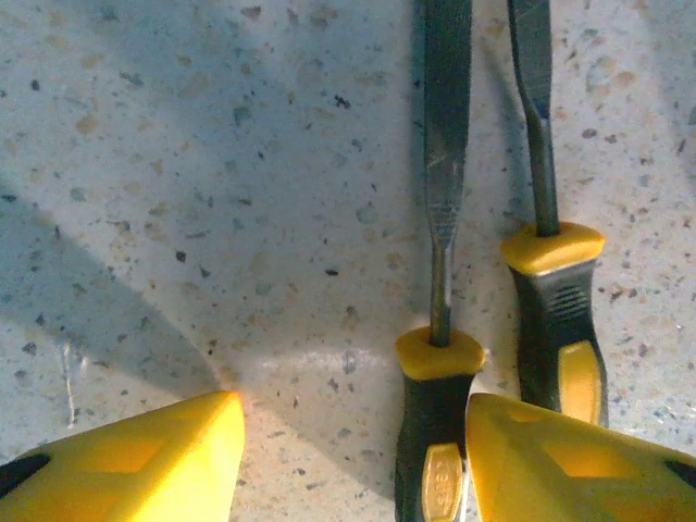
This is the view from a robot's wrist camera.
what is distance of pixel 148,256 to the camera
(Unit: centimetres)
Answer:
Approximately 7.9 cm.
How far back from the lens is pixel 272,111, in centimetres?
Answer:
Pixel 272,111 sits about 7.2 cm away.
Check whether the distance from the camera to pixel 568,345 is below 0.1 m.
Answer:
yes
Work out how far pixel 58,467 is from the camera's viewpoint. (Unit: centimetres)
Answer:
Looks like 6.1 cm.
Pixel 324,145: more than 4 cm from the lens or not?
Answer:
yes
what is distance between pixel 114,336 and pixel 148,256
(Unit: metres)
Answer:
That's roughly 0.019 m.
